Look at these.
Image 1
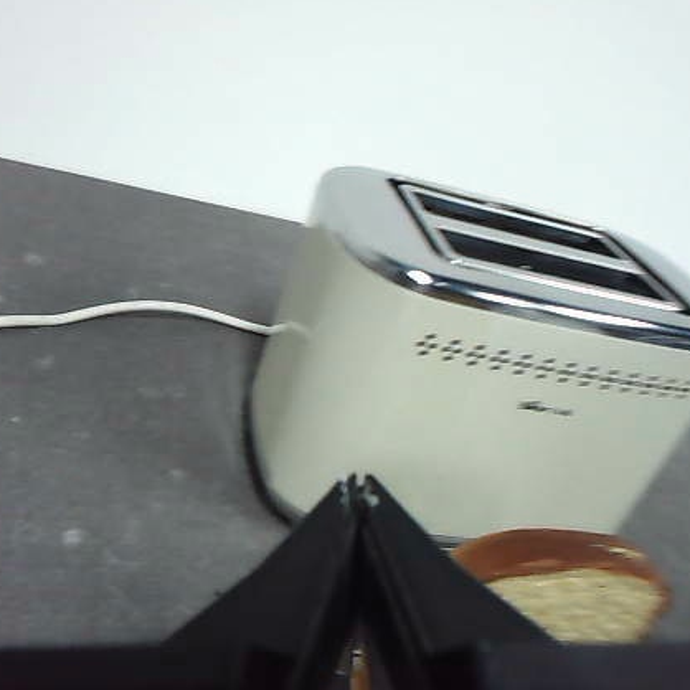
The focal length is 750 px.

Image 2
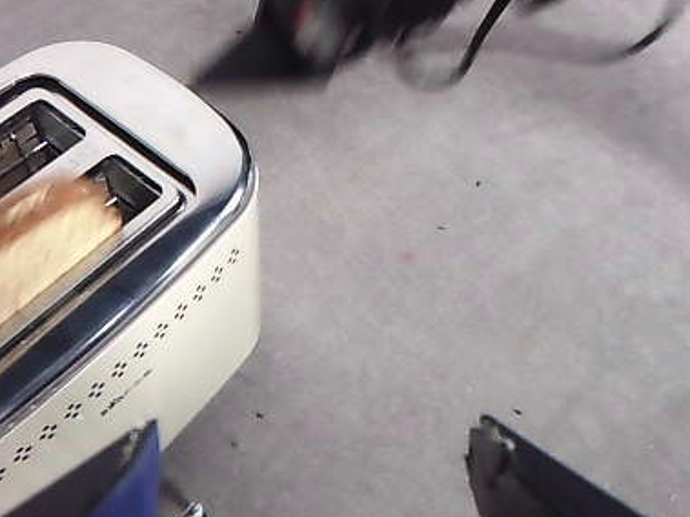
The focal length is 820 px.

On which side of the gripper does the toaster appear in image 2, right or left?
left

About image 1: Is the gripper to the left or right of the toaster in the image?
left

